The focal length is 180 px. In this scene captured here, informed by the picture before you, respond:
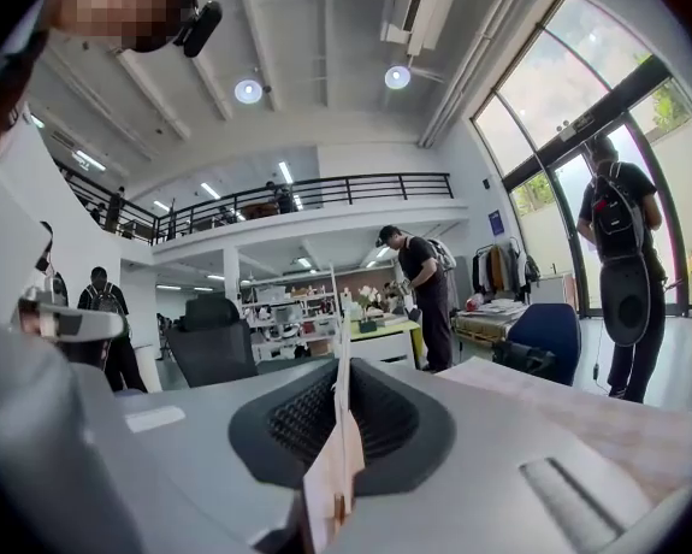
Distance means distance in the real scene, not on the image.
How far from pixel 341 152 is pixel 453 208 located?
304.5 centimetres

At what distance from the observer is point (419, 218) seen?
3.559 metres

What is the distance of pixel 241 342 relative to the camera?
1.034 m

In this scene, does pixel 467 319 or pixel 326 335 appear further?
pixel 326 335

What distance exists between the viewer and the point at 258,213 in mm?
3957

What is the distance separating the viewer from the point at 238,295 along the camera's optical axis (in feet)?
11.060

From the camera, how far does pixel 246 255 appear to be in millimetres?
4630

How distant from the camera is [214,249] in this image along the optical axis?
3.347 metres

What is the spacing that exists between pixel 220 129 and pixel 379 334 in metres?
6.333

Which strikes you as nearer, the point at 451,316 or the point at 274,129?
the point at 451,316

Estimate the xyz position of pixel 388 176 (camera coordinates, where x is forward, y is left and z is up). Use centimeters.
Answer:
(380.8, -97.3, 233.4)

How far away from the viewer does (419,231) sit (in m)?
4.887

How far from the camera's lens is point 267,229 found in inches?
134.31

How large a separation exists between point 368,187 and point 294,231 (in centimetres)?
196.5

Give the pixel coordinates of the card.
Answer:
(339, 430)

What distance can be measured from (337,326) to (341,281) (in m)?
4.970

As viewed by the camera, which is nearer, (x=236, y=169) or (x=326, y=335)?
(x=326, y=335)

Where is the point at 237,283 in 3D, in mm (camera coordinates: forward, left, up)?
(3387, 2201, -145)
